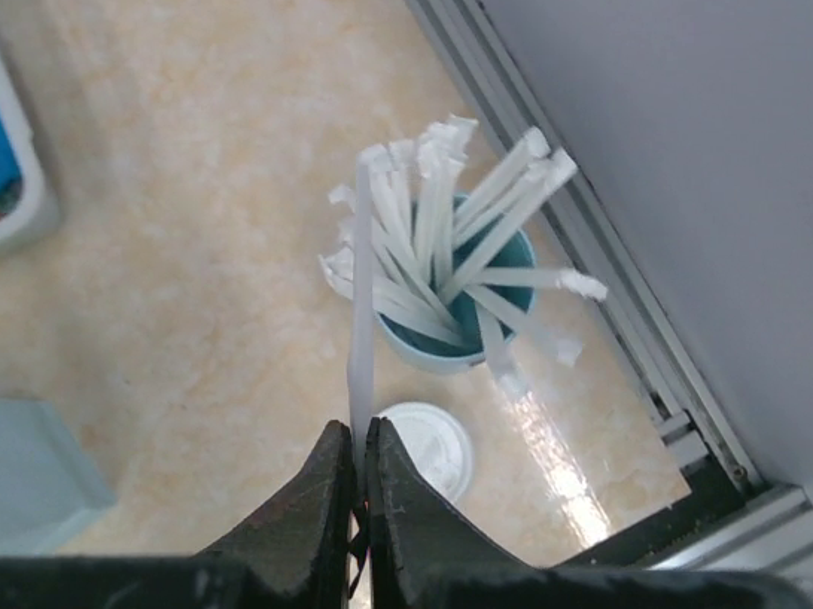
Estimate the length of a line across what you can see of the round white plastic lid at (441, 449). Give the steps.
Real span ~ 8.0 cm
Edges: (409, 402), (467, 487)
Span in pixels = sqrt((467 - 409)**2 + (487 - 402)**2) = 103 px
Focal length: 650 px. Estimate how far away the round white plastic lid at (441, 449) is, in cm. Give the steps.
Depth = focal length * real span / span in pixels = 650 * 8.0 / 103 = 50.5 cm
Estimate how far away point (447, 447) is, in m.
0.504
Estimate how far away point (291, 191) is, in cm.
56.8
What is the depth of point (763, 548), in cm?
50.9
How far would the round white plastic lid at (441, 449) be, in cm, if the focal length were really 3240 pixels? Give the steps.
Depth = focal length * real span / span in pixels = 3240 * 8.0 / 103 = 251.7 cm
